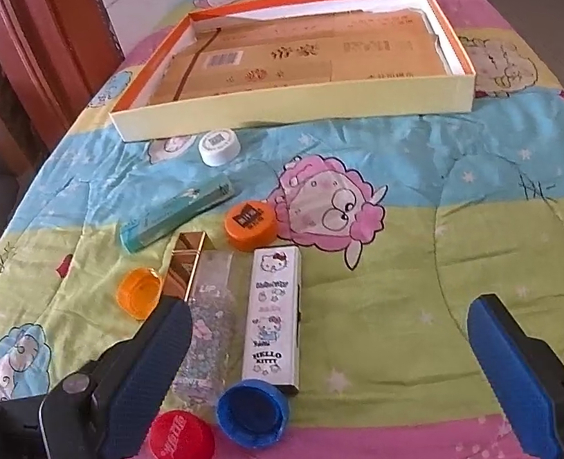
Which one is more in the foreground, point x=278, y=278 or point x=503, y=107?

Point x=278, y=278

How much distance separates the camera from point x=381, y=116? Round it. Spell it out.

Twenty-eight centimetres

which is nearer, point x=218, y=253 or point x=290, y=197

Point x=218, y=253

Give me the depth of point x=330, y=219. Round it. Spell it out.

Twenty-three centimetres

Estimate the distance from the camera to point x=319, y=246. Round it. Spell it out.

Twenty-two centimetres

